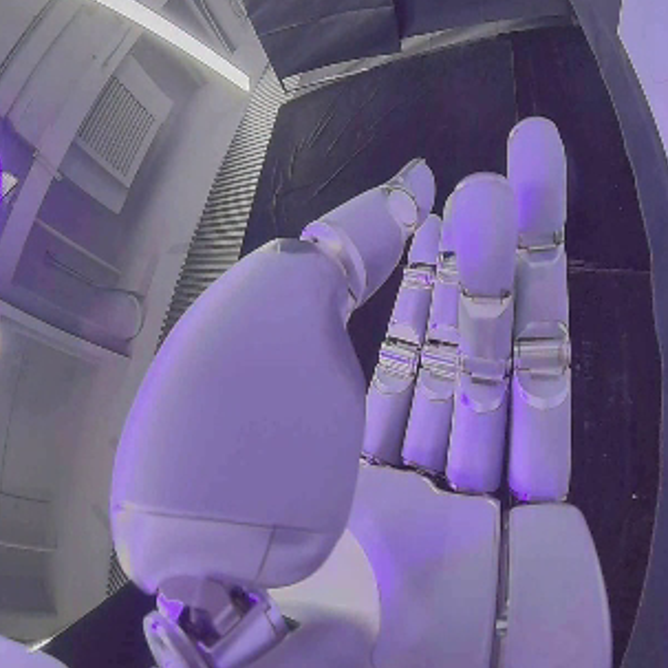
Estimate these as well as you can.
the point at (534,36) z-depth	776mm
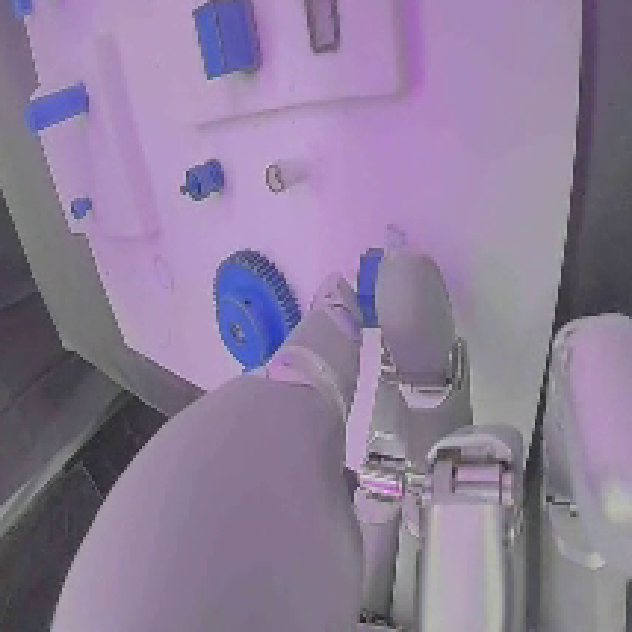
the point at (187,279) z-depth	248mm
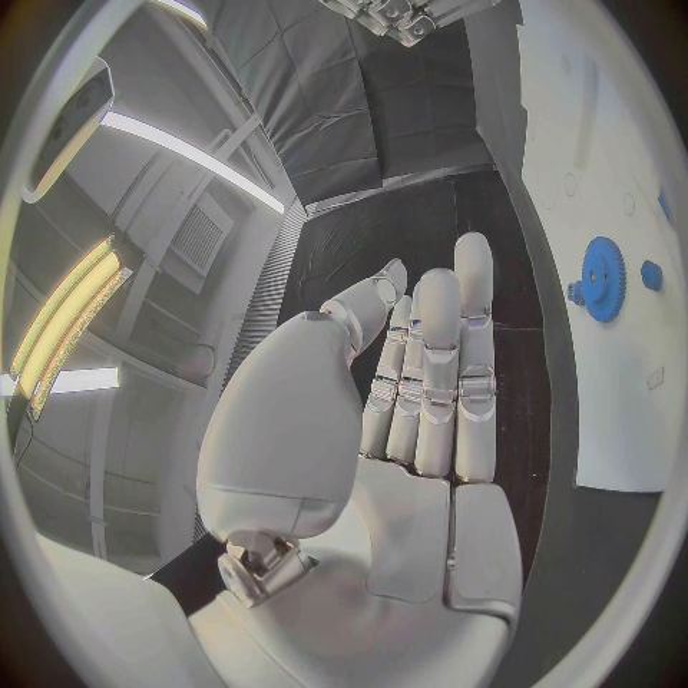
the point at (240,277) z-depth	1508mm
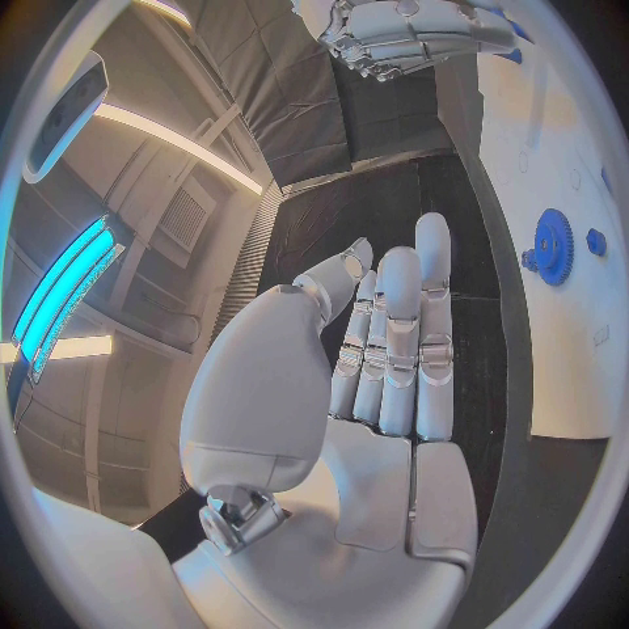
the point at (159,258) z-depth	1137mm
